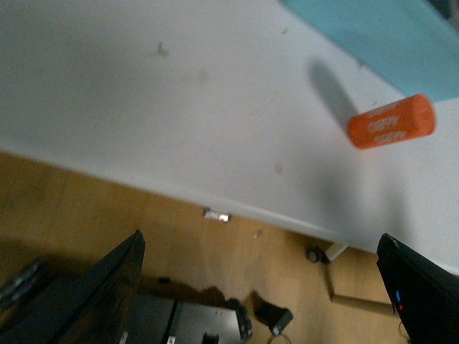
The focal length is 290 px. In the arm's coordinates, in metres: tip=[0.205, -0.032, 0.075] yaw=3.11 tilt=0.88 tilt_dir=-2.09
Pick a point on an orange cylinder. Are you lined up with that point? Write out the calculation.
Orange cylinder: at (407, 118)
Where the gripper would land if lowered vertically: (77, 238)
Gap right in the picture ≈ 0.233 m
Gap up in the picture ≈ 0.125 m
Picture right, in the arm's axes = (cos(yaw), sin(yaw)) = (cos(3.11), sin(3.11)) = (-1.000, 0.032)
Picture up, in the arm's axes = (-sin(yaw), cos(yaw)) = (-0.032, -1.000)
Move = gap right × picture right + gap up × picture up = 0.233 × (-1.000, 0.032) + 0.125 × (-0.032, -1.000) = (-0.237, -0.118) m
Goal = tip + move = (0.205, -0.032) + (-0.237, -0.118) = (-0.032, -0.150) m
Length of the move = √((-0.237)² + (-0.118)²) = 0.265 m
Lined up (within 0.02 m)? 0.265 ≥ 0.02, so no
